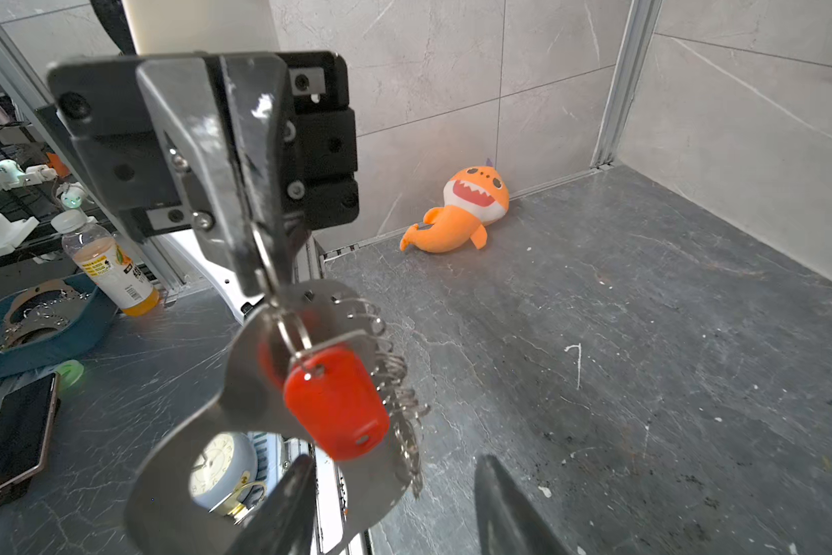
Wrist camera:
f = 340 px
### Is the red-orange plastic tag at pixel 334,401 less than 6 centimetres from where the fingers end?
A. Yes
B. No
A

